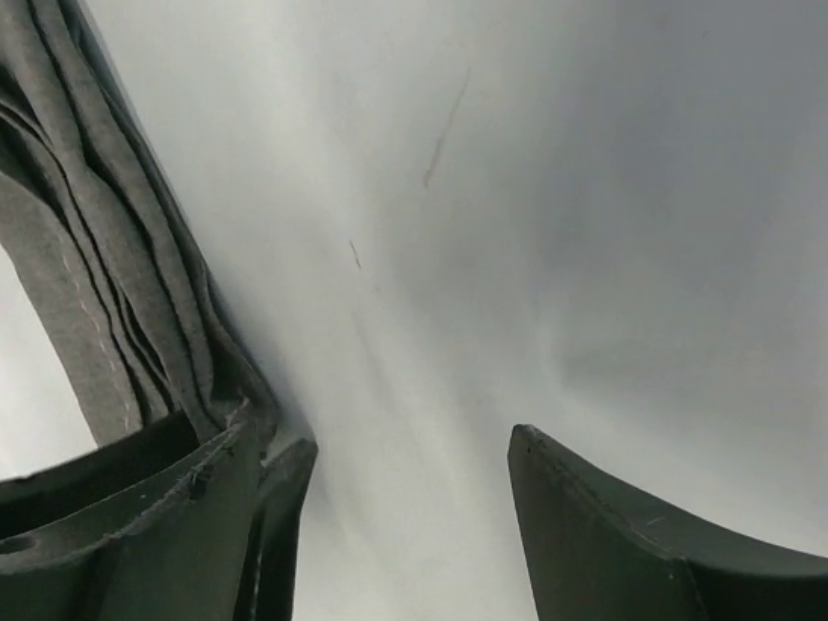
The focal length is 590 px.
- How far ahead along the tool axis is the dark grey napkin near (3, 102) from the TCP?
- 16.9 cm
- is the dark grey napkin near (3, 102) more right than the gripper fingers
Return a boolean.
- False
